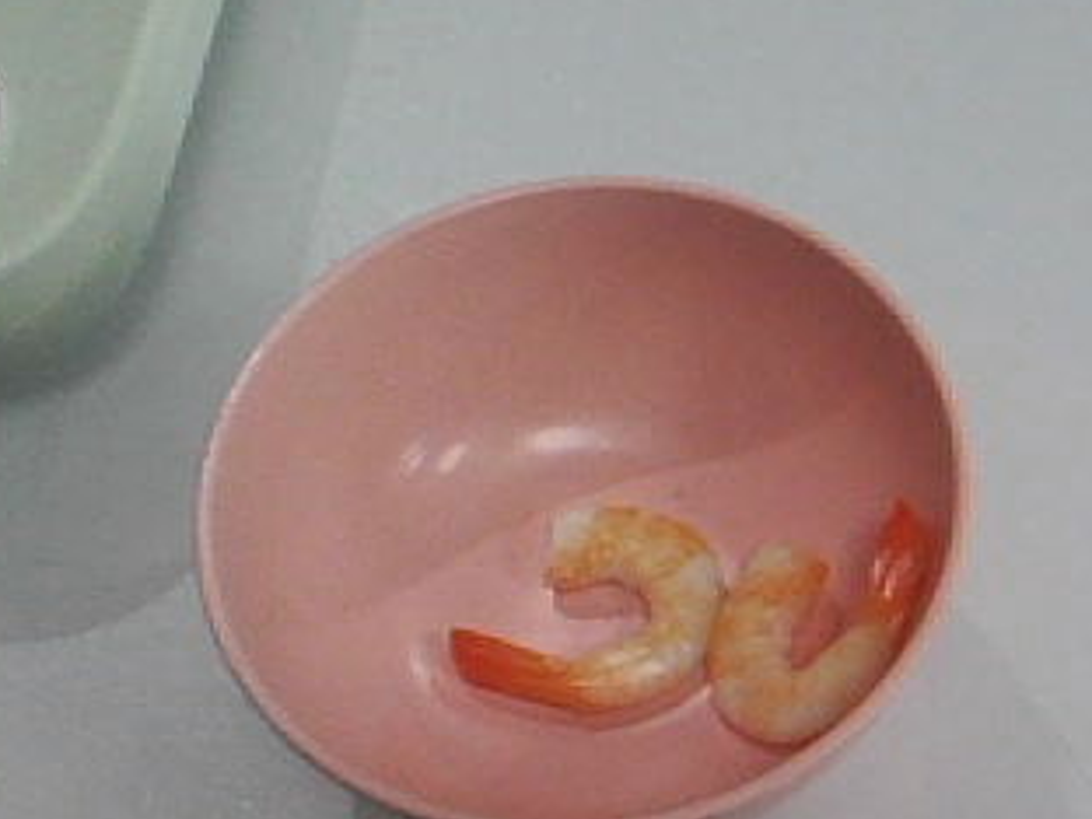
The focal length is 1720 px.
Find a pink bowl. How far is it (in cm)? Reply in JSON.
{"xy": [544, 348], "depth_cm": 34.7}
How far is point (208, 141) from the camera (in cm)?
42.0
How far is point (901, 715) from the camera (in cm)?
34.1
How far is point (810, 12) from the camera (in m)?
0.437
